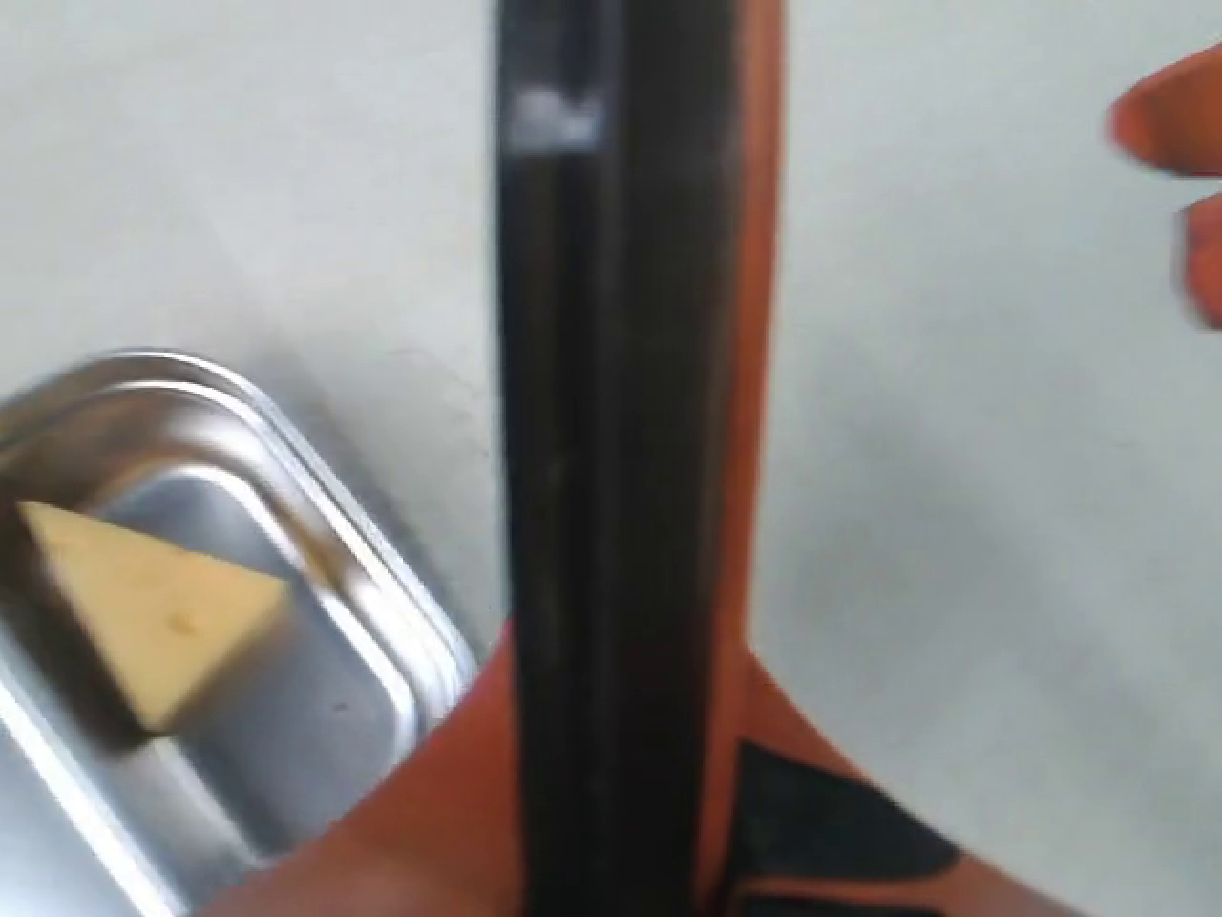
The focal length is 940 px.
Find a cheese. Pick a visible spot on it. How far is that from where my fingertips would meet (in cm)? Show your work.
Where the fingertips would meet: at (621, 666), depth ≈ 12.0 cm
Cheese: at (155, 614), depth ≈ 25.9 cm
Ahead = object depth − fingertip depth = 25.9 − 12.0 = 13.9 cm
Right of the fingertips ≈ -12.5 cm
Down from the fingertips ≈ 2.2 cm
Total distance = √(ahead² + right² + down²) = √(13.9² + (-12.5)² + 2.2²) = 18.8 cm
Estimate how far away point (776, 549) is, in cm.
35.5
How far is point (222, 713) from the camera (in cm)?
28.4
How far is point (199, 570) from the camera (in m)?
0.267
